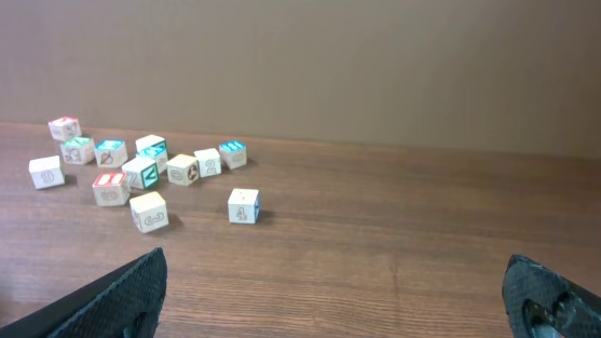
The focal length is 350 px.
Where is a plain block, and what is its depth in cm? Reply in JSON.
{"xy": [244, 199], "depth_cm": 40.4}
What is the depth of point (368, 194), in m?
0.487
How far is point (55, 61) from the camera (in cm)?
58.8
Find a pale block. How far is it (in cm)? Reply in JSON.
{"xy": [44, 166], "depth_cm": 44.2}
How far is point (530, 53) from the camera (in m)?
0.575
